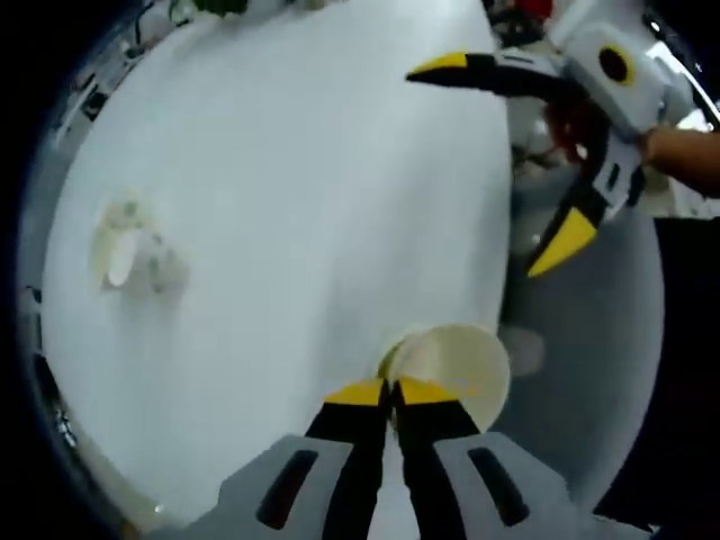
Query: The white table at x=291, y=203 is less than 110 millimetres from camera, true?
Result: no
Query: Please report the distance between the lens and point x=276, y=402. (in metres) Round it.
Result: 0.19
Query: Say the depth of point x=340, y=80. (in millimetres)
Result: 240
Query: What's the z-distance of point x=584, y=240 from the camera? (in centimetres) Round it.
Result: 10
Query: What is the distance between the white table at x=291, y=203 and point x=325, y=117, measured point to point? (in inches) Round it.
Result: 5
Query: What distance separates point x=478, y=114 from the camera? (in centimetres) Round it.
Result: 26
